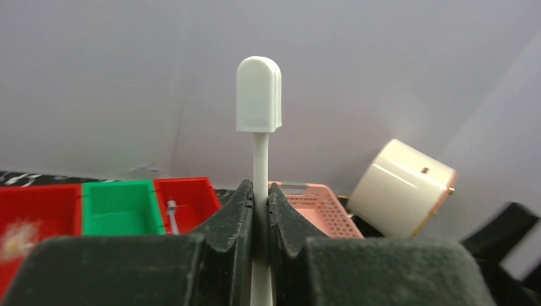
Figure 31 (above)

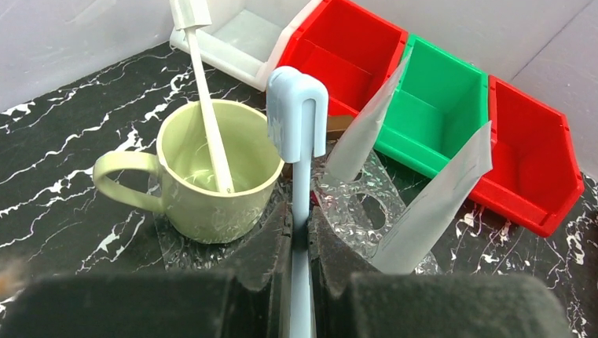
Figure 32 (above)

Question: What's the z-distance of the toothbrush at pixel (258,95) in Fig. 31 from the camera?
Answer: About 98 mm.

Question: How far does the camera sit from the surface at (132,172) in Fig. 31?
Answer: About 647 mm.

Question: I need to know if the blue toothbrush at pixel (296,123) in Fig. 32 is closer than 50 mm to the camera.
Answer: No.

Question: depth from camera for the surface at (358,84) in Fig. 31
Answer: About 684 mm.

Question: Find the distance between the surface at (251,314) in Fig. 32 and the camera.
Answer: About 45 mm.

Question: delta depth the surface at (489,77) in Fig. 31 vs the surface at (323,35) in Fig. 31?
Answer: About 171 mm.

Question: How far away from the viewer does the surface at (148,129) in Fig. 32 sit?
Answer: About 336 mm.

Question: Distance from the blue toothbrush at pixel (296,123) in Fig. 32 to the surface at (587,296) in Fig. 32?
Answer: About 456 mm.

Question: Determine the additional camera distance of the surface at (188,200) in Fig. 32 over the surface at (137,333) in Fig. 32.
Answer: About 194 mm.

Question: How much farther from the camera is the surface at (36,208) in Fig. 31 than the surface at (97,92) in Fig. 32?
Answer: 127 mm.

